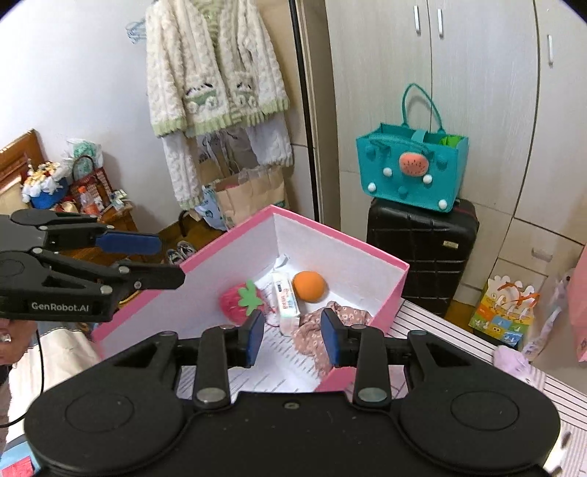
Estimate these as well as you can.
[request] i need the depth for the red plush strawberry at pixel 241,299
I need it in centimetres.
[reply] 34.3
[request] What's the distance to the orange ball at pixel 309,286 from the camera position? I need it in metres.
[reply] 0.357
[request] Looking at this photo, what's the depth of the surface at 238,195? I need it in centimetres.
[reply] 115.7
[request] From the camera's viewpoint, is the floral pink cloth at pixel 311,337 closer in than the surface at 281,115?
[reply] Yes
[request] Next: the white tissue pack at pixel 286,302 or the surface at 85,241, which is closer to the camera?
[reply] surface at 85,241
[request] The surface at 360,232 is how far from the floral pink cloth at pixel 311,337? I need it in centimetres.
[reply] 94.8
